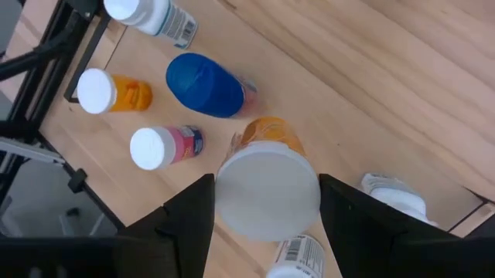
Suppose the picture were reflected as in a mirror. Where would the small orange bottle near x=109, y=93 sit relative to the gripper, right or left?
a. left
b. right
b
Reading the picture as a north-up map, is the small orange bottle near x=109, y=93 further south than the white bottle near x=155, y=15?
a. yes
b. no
a
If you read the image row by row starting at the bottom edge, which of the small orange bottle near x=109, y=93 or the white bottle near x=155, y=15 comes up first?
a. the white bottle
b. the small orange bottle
b
